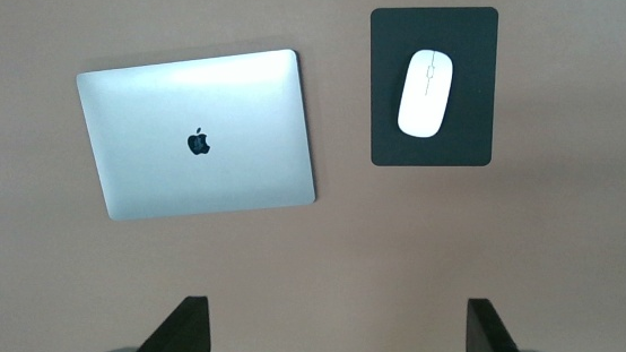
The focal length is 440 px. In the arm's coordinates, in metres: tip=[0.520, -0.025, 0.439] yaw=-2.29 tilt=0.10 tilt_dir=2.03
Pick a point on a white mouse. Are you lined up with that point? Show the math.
White mouse: pixel (427, 82)
Going straight down, the gripper lands at: (369, 143)
Error right in the image ≈ 0.075 m
Error up in the image ≈ 0.083 m
Image right, in the arm's axes = (cos(yaw), sin(yaw)) = (cos(-2.29), sin(-2.29)) = (-0.659, -0.752)
Image up, in the arm's axes = (-sin(yaw), cos(yaw)) = (0.752, -0.659)
Move = error right * image right + error up * image up = 0.075 * (-0.659, -0.752) + 0.083 * (0.752, -0.659) = (0.013, -0.111) m
Goal = tip + move = (0.520, -0.025) + (0.013, -0.111) = (0.533, -0.136) m
Distance to move = sqrt(0.013^2 + (-0.111)^2) = 0.112 m
Lined up (within 0.02 m)? 0.112 >= 0.02, so no
